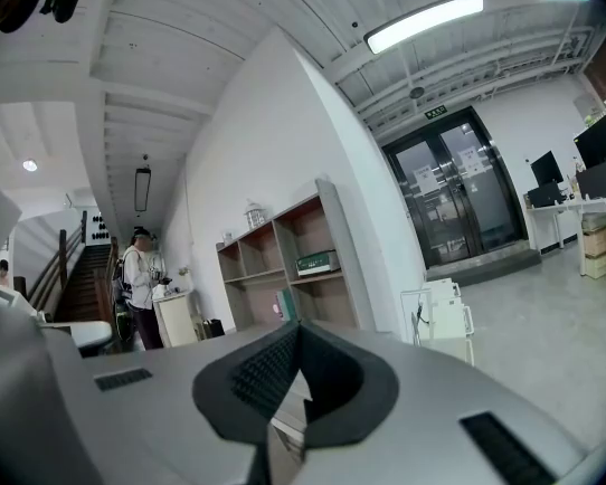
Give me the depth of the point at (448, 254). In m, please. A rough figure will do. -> 2.30 m
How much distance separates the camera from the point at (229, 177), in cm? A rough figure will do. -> 113 cm
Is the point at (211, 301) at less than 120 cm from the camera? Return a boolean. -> False
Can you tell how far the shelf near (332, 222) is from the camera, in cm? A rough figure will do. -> 53 cm
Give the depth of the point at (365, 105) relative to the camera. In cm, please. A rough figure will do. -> 174 cm
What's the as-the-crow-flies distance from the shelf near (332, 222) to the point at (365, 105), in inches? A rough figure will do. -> 87 in
